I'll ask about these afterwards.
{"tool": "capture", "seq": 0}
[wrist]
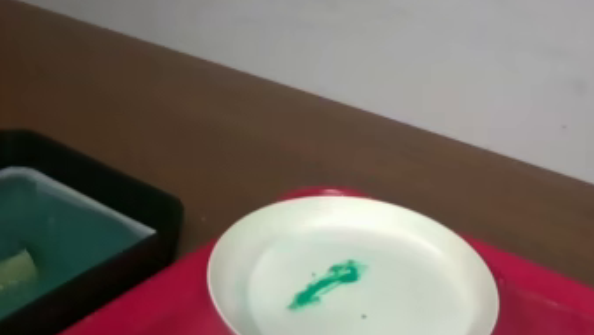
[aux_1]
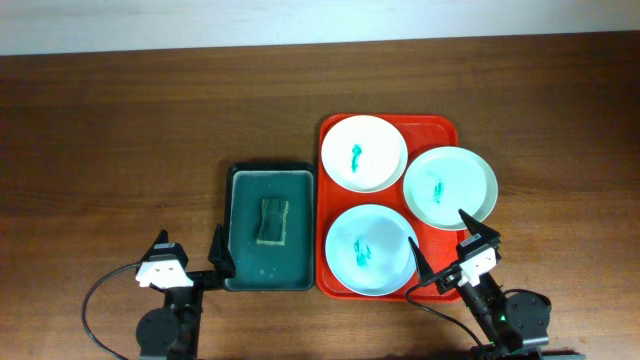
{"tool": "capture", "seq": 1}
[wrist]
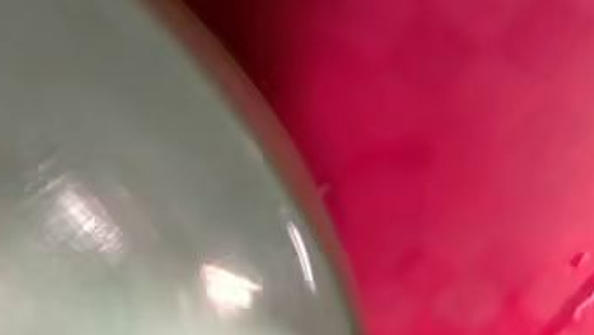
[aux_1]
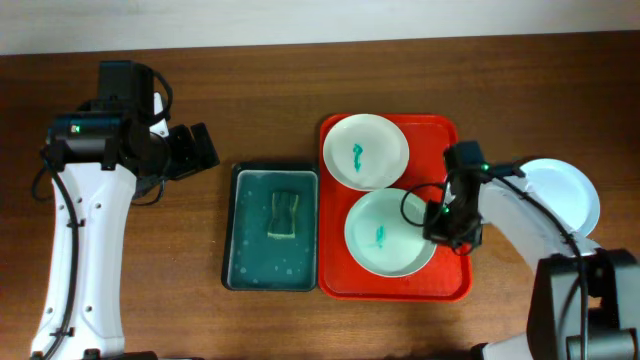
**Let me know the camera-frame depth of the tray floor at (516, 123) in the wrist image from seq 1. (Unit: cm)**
about 9.0 cm

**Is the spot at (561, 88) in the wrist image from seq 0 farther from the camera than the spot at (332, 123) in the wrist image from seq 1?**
yes

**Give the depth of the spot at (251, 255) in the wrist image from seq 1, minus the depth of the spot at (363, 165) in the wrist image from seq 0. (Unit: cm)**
-45.6 cm

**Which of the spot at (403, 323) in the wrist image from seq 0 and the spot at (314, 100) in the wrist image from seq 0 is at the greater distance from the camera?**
the spot at (314, 100) in the wrist image from seq 0

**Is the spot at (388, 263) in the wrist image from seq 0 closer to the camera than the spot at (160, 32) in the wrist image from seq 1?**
no

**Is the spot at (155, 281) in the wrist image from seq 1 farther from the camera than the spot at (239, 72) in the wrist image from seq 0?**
no

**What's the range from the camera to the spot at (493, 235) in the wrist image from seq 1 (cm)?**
about 10.3 cm

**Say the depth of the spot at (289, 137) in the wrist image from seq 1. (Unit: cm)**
about 10.1 cm

